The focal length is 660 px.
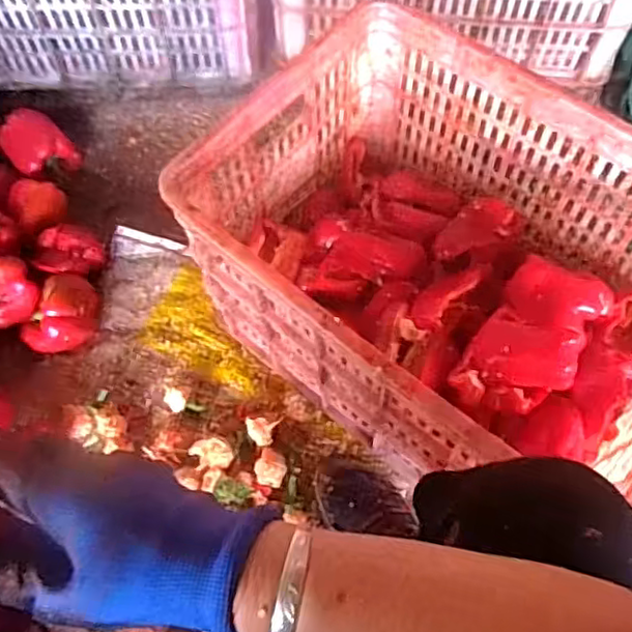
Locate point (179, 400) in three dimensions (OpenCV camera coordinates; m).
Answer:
(-0.172, 0.107, 0.832)

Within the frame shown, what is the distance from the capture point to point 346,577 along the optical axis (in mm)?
302

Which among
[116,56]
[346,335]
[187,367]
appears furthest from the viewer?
[116,56]

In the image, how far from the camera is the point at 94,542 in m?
0.306

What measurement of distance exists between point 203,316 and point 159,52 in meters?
0.401

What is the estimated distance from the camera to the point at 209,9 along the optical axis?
913mm

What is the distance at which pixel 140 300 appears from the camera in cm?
91.2

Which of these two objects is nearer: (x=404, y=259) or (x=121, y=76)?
(x=404, y=259)

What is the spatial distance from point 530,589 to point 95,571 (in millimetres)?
196

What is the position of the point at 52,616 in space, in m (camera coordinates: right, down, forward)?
(-0.122, 0.139, 0.303)

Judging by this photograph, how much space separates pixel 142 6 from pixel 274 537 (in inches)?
32.39

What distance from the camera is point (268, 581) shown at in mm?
305

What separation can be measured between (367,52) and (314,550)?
64.3 cm

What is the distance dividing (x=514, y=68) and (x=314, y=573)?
578 millimetres

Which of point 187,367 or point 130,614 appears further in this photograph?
point 187,367

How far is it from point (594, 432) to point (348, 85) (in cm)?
48.9

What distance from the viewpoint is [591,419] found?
70.2cm

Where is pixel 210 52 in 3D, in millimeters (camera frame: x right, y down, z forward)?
(-155, -386, 980)

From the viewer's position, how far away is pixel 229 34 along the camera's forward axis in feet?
3.132

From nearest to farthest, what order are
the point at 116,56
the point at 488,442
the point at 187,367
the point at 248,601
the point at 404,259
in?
the point at 248,601, the point at 488,442, the point at 404,259, the point at 187,367, the point at 116,56

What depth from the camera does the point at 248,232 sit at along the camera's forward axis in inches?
32.09

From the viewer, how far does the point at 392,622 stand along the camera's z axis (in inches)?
11.63

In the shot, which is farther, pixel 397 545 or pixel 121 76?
pixel 121 76
